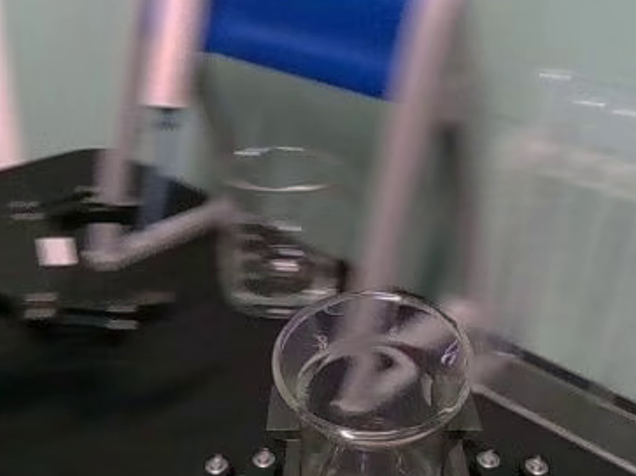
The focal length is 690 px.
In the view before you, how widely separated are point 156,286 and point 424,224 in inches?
9.10

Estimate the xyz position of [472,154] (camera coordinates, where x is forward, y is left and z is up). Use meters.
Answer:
(0.456, -0.103, 0.056)

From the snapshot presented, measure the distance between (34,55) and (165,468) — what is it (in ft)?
2.295

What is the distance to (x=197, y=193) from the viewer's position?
0.759 meters

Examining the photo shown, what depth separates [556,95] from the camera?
386 millimetres

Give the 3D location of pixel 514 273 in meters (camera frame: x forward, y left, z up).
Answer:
(0.458, -0.131, -0.024)

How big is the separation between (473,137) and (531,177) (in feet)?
0.165

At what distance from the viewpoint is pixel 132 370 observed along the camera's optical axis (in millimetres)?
495

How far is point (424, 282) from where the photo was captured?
23.09 inches

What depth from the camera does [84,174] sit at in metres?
0.778

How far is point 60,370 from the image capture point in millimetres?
493

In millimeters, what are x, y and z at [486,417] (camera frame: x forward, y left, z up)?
(464, -112, -119)

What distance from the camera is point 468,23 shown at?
0.393 m

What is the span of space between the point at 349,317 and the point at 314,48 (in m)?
0.313

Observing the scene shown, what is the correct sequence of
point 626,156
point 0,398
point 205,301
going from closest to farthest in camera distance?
point 626,156, point 0,398, point 205,301

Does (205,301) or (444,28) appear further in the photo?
(205,301)

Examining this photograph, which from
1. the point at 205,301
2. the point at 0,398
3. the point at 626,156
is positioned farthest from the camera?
the point at 205,301

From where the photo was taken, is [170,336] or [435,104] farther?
[170,336]

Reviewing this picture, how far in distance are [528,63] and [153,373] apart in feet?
1.099

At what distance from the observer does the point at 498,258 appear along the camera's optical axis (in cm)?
44.5

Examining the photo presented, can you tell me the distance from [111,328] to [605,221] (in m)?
0.313

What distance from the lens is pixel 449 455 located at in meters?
0.147
